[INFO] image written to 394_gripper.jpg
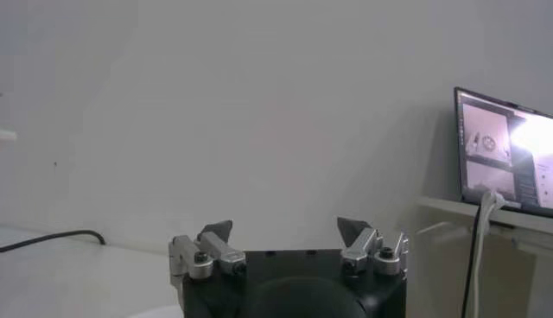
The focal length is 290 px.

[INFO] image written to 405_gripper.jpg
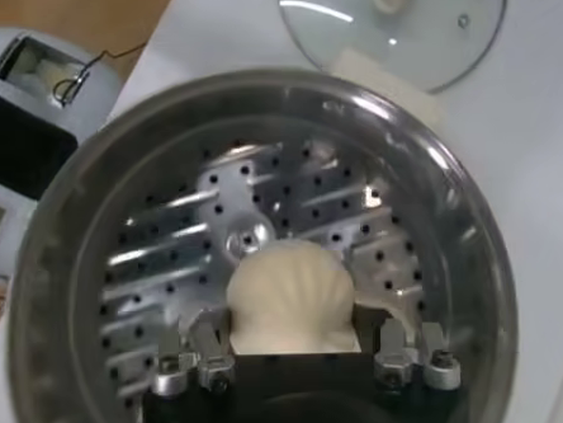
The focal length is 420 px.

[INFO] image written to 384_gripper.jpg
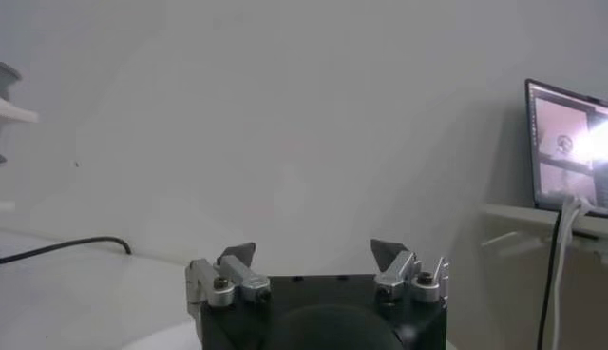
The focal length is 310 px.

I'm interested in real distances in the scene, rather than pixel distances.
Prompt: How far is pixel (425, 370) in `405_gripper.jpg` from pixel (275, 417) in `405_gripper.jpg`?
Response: about 2.3 inches

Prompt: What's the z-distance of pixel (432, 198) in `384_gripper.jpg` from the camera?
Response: about 23.1 inches

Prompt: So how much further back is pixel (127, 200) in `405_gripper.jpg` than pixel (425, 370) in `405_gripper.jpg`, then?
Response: about 6.2 inches

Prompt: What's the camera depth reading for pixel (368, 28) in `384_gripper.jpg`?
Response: about 22.2 inches

